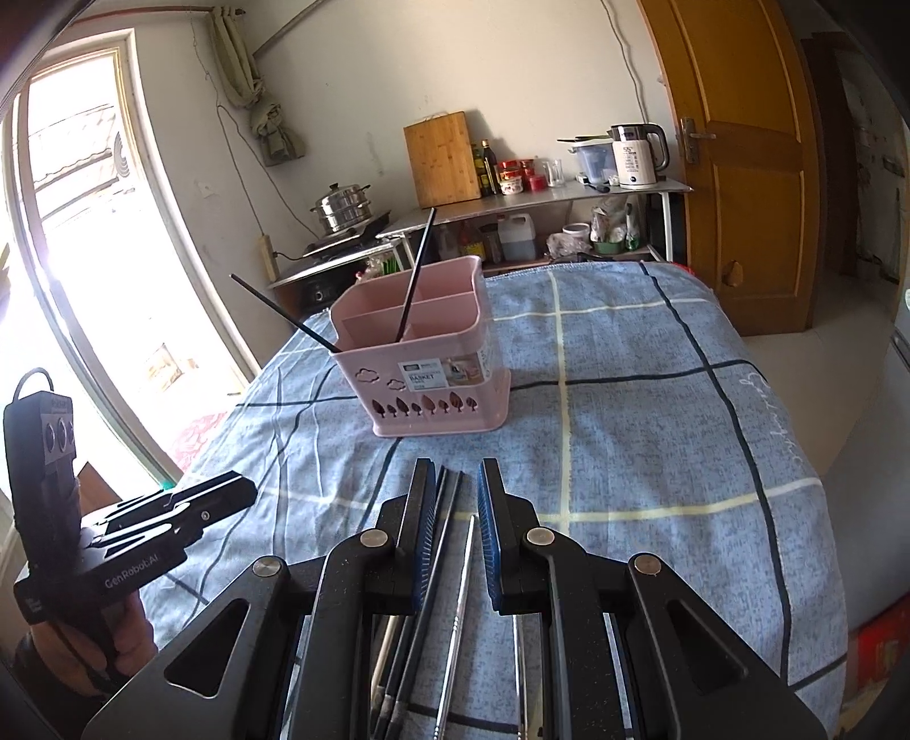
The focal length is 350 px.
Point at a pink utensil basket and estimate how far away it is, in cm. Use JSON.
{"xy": [443, 378], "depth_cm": 30.9}
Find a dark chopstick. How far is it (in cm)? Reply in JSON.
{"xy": [399, 335], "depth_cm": 31.2}
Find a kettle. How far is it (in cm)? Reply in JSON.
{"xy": [633, 152], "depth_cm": 86.8}
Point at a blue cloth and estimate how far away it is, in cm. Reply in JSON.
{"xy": [642, 432], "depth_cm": 26.7}
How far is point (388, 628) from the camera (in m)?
0.202
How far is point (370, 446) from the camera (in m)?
0.360
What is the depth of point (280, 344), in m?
1.596
